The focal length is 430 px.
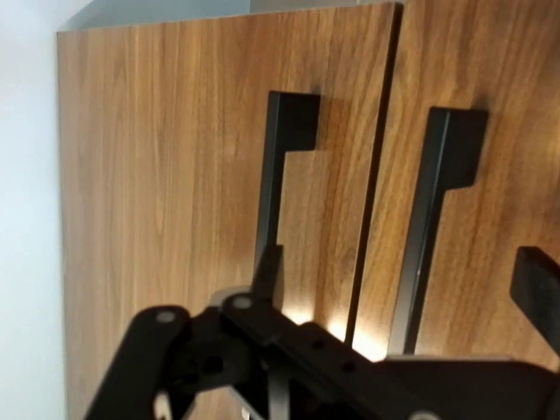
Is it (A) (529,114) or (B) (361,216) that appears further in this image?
(B) (361,216)

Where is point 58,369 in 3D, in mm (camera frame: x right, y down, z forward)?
(-399, 290, 814)

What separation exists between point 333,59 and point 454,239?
128mm

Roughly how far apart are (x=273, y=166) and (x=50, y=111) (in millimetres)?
577

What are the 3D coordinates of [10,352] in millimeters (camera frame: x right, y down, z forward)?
(-449, 240, 759)

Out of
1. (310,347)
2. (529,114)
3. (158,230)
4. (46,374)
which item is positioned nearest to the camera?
(310,347)

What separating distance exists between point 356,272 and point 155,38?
12.55 inches

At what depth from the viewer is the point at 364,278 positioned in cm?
25.1

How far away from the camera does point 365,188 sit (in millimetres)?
244

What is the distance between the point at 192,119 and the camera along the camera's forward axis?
393 millimetres

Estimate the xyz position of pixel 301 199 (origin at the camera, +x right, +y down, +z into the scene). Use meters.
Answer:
(0.015, -0.007, 0.287)

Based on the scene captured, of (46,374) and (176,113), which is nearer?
(176,113)

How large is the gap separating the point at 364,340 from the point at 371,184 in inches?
3.73

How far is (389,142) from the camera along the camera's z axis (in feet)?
0.752

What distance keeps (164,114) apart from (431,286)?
32.1 cm

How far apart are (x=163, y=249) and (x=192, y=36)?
21.6 centimetres

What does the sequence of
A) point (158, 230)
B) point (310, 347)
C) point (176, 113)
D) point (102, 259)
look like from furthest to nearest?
point (102, 259) → point (158, 230) → point (176, 113) → point (310, 347)

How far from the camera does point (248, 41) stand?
31.8 cm

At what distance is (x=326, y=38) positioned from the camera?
0.259 metres

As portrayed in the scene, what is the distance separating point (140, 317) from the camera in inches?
4.34

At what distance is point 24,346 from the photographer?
0.769 m

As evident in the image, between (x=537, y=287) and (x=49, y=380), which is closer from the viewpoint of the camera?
(x=537, y=287)

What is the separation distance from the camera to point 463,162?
0.181m
